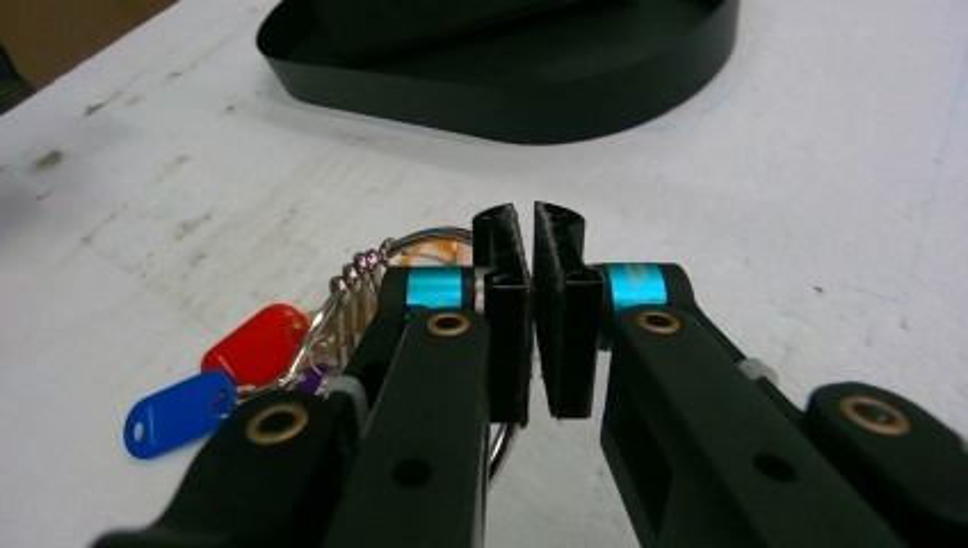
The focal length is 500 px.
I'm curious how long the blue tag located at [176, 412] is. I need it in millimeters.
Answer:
~45 millimetres
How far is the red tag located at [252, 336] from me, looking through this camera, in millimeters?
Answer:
~179 millimetres
